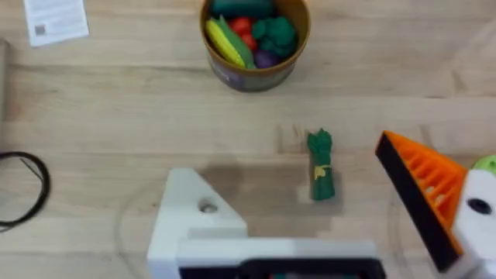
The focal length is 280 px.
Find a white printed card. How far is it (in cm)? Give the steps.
Location: (53, 18)
Endpoints: (27, 24), (85, 15)
Apparent size = sqrt((85 - 27)**2 + (24 - 15)**2) = 59 px
Real size ~ 9.6 cm
Depth = focal length * real size / apparent size = 280 * 9.6 / 59 = 45.6 cm
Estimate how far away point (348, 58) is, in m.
0.48
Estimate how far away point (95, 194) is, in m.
0.40
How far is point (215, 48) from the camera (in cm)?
38.7
